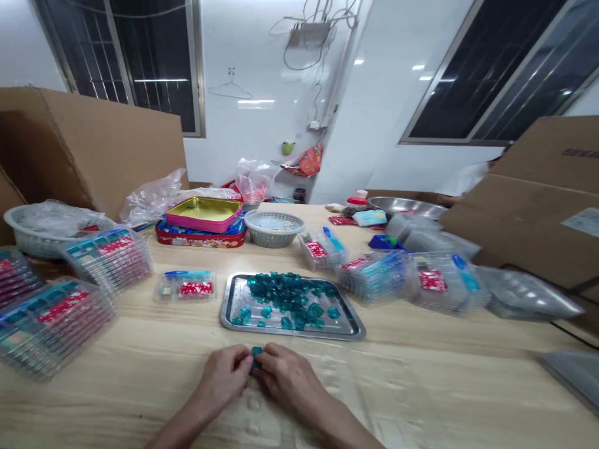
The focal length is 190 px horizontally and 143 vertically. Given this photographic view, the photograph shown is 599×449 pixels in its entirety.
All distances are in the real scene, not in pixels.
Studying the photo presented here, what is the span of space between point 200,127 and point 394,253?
2.002 meters

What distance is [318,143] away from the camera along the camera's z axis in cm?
180.9

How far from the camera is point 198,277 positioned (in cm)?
47.1

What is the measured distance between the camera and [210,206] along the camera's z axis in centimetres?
83.1

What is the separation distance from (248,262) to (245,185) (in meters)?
0.491

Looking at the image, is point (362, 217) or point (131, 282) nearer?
point (131, 282)

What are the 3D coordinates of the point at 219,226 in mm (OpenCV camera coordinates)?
(-265, 9, 616)

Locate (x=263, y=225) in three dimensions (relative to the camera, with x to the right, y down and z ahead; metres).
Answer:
(-0.138, 0.005, 0.753)

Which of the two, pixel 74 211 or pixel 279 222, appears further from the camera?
pixel 279 222

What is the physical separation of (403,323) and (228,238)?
537mm

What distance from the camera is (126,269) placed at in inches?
14.95

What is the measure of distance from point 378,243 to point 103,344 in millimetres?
907

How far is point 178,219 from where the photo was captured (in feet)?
1.956

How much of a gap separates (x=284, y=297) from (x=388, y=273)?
0.868 feet

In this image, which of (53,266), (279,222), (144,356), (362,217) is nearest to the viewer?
(144,356)

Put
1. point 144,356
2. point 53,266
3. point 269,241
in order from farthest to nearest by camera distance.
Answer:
point 269,241, point 53,266, point 144,356

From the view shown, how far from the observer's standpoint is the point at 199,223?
598mm

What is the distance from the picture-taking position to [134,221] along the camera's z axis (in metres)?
0.593

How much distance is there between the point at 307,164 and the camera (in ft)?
6.094

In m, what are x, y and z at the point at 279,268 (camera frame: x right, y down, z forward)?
(-0.070, 0.193, 0.664)

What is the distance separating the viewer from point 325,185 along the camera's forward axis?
2004 mm

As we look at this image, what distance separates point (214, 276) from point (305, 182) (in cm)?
197.6

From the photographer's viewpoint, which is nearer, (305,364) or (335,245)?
(305,364)
